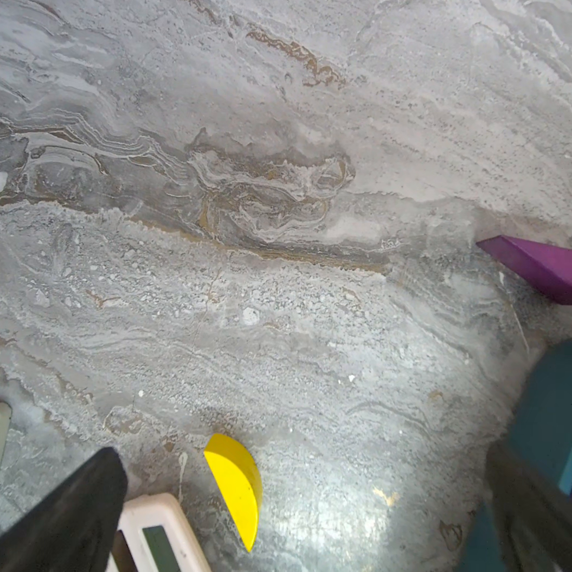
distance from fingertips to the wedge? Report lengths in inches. roughly 6.8 inches
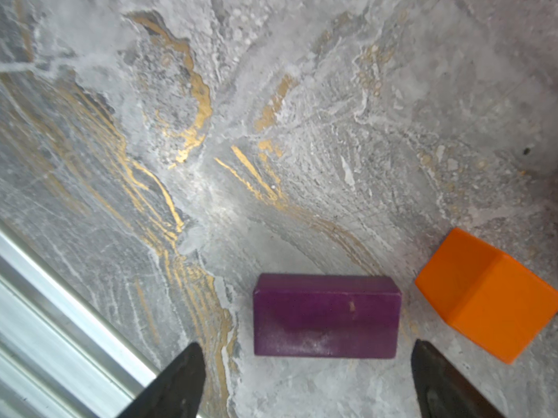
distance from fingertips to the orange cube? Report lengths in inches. roughly 2.5 inches
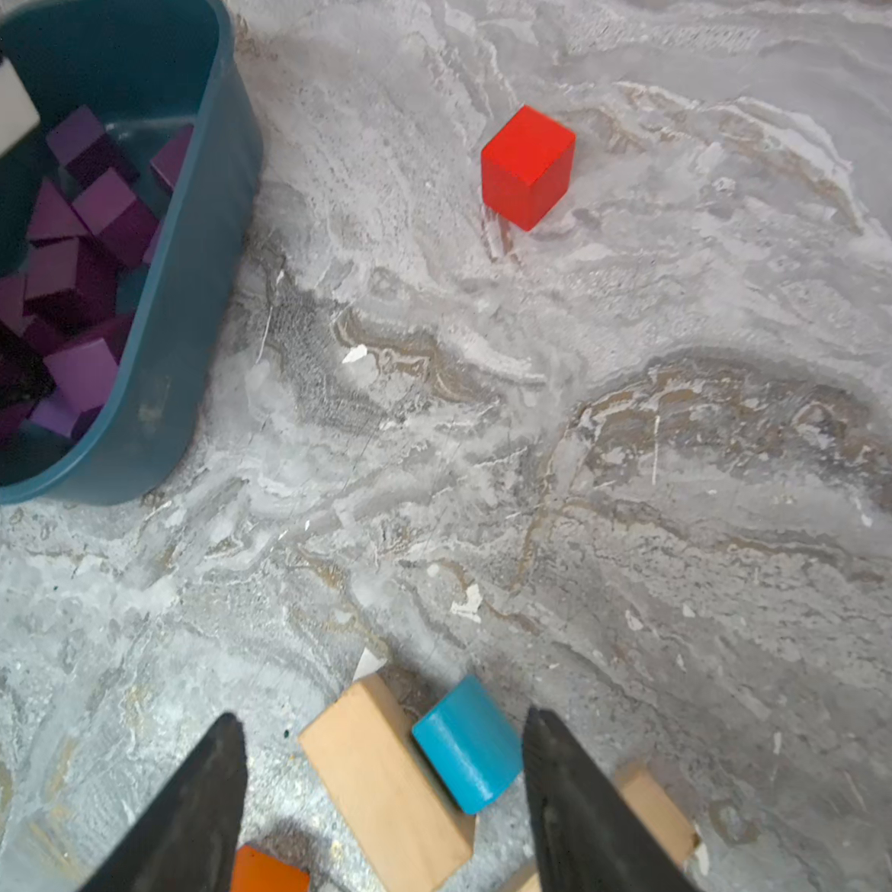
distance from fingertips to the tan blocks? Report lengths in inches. roughly 3.6 inches
